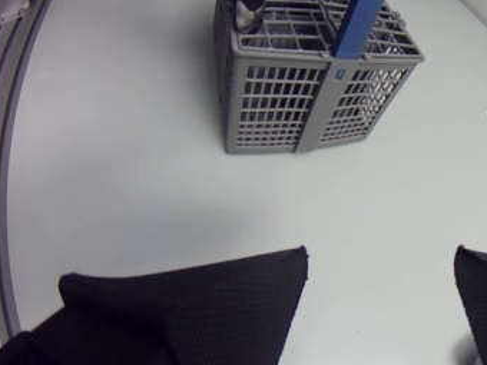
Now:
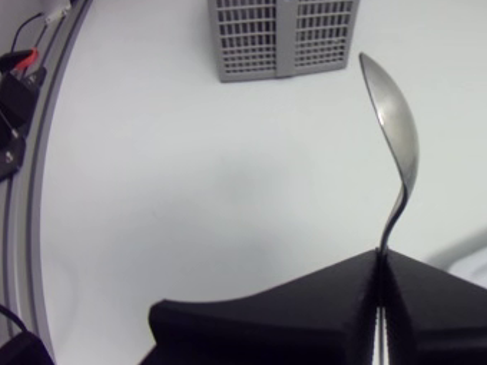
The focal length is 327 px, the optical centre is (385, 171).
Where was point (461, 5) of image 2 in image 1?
[457, 55]
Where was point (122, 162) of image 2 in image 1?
[119, 258]
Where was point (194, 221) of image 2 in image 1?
hidden
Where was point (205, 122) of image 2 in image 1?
[218, 209]
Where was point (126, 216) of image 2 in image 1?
hidden
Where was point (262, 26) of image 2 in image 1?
[296, 102]
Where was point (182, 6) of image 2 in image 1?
[163, 27]
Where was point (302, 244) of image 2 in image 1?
[354, 352]
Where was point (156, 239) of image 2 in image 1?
hidden
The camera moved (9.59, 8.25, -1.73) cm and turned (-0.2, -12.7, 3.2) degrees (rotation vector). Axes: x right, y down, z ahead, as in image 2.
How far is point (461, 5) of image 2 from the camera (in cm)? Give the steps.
Match in image 1: (457, 55)
Lens distortion: too large to triangulate
Estimated depth ≈ 52.2 cm
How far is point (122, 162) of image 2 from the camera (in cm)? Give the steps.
Match in image 1: (119, 258)
Lens distortion: too large to triangulate
Estimated depth ≈ 23.2 cm
